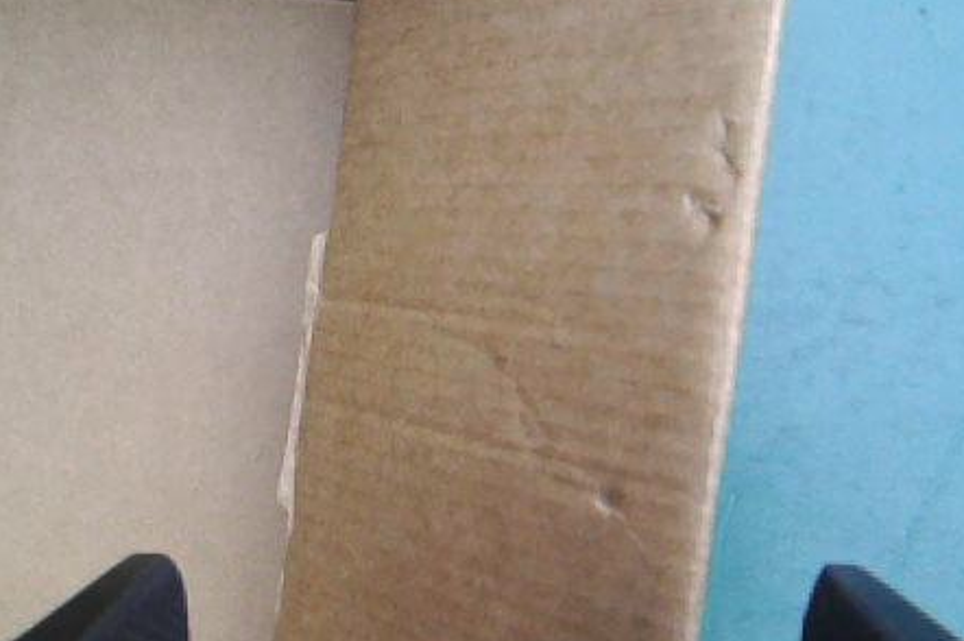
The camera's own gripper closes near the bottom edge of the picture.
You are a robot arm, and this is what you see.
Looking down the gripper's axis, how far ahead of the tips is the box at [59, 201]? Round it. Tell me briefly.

The box: 0.16 m.

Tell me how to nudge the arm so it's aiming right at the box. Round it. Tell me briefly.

I'd say 0.11 m left and 0.01 m up.

